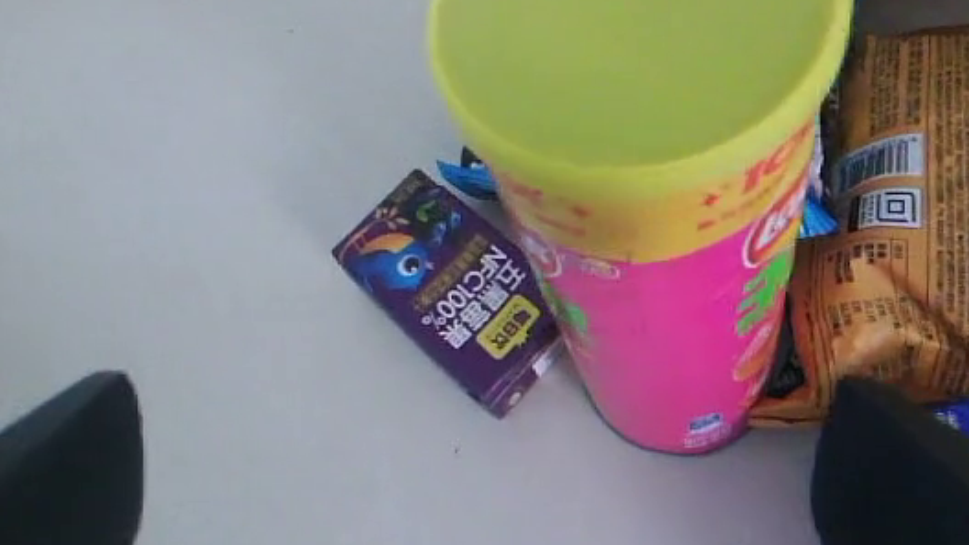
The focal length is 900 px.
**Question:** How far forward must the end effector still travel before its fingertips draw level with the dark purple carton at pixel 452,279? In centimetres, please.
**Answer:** 20.5 cm.

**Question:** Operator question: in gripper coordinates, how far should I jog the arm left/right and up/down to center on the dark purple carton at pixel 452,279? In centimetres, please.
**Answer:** 1.1 cm left and 7.7 cm down.

